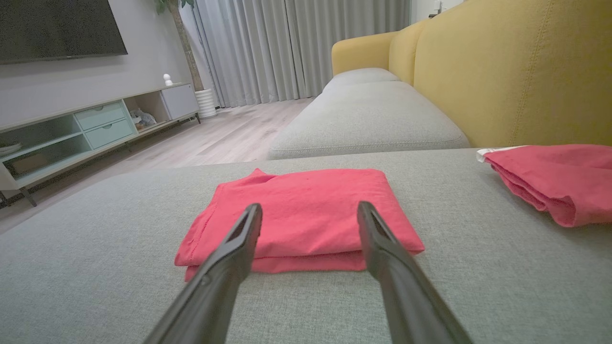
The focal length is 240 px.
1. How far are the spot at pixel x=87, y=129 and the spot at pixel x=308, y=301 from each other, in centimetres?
Approximately 231.6 centimetres.
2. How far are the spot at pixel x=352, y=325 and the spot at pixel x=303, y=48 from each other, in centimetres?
Approximately 374.1 centimetres.
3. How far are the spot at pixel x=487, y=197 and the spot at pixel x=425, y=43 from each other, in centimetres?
Approximately 119.9 centimetres.
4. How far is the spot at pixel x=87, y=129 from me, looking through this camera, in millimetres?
Approximately 1716 millimetres.
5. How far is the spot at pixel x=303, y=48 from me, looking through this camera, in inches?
Approximately 128.7 inches.
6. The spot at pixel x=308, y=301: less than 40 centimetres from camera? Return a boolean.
True
